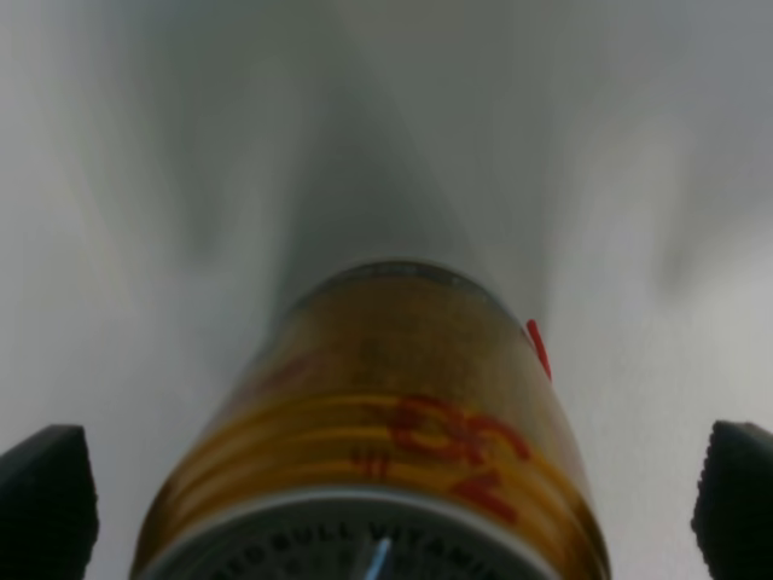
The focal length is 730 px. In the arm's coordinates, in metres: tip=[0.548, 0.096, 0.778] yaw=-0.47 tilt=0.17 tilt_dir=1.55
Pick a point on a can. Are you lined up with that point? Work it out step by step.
Can: at (399, 412)
Going straight down, the gripper lands at: (419, 382)
Gap right in the image ≈ 0.000 m
Gap up in the image ≈ 0.027 m (as if seen from straight overhead; perspective puts the point's pixel below the landing spot)
Image right, in the arm's axes = (cos(yaw), sin(yaw)) = (cos(-0.47), sin(-0.47)) = (0.892, -0.453)
Image up, in the arm's axes = (-sin(yaw), cos(yaw)) = (0.453, 0.892)
Move = gap right × image right + gap up × image up = 0.000 × (0.892, -0.453) + 0.027 × (0.453, 0.892) = (0.012, 0.024) m
Target = tip + move = (0.548, 0.096) + (0.012, 0.024) = (0.560, 0.120) m
Length of the move = √(0.012² + 0.024²) = 0.027 m
Lined up (within 0.02 m)? 0.027 ≥ 0.02, so no
